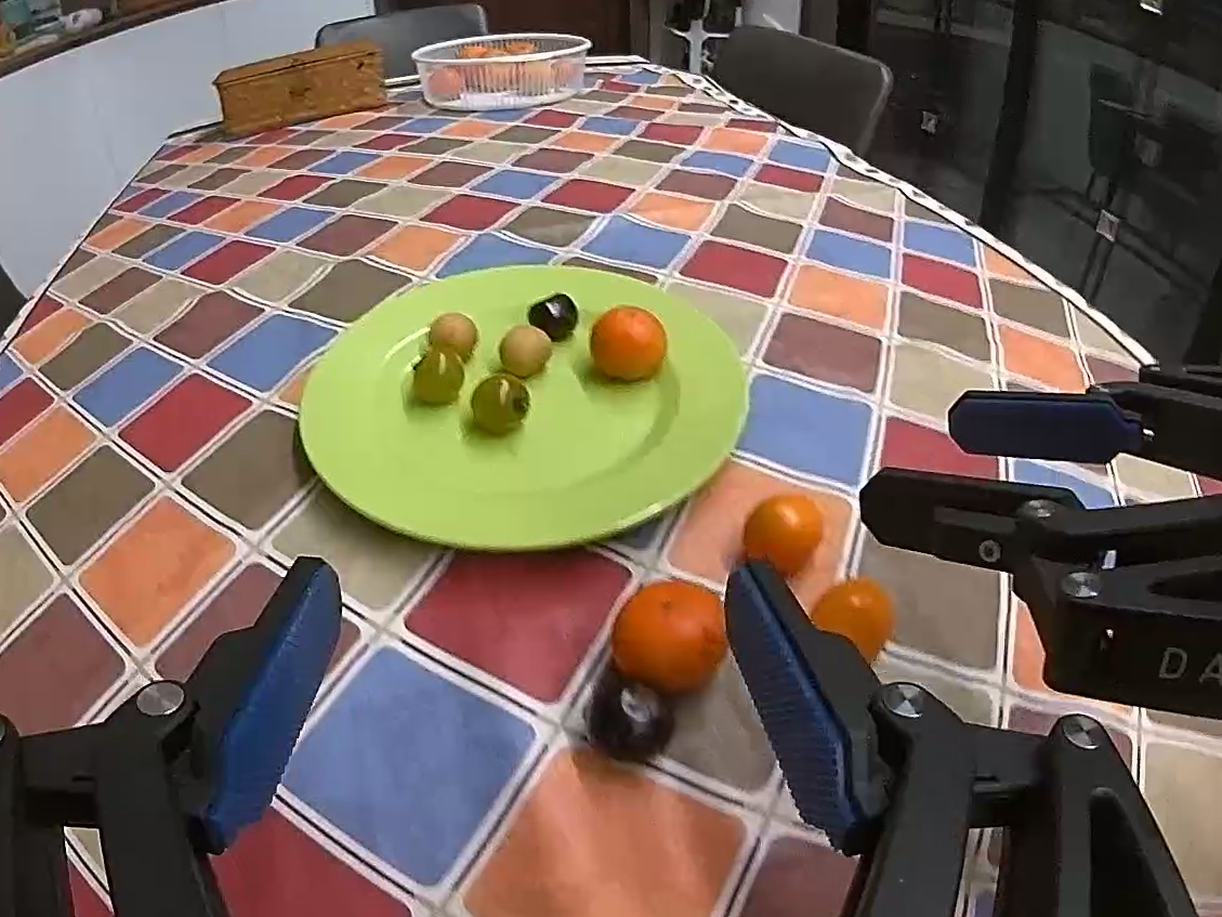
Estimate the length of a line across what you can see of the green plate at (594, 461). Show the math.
Real size ≈ 21.6 cm
Opposite edges: (299, 408), (748, 408)
Size in the image = 748 − 299 = 449 px
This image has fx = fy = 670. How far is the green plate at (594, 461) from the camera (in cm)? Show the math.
Depth = focal length × real size / size in the image = 670 × 21.6 / 449 = 32.2 cm
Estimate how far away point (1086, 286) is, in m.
1.07
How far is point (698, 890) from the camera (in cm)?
15.4
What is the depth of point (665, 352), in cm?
33.9
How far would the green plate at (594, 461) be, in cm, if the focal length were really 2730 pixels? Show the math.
Depth = focal length × real size / size in the image = 2730 × 21.6 / 449 = 131.3 cm
